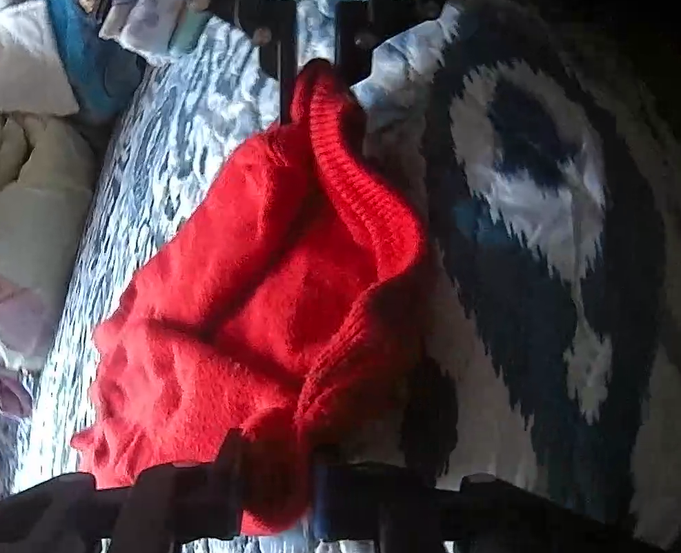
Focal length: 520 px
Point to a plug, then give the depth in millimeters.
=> no plug in this image
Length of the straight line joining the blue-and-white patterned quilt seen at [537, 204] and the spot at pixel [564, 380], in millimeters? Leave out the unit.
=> 52
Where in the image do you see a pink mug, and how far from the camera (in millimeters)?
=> not visible
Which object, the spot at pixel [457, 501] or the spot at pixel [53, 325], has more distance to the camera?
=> spot at pixel [53, 325]
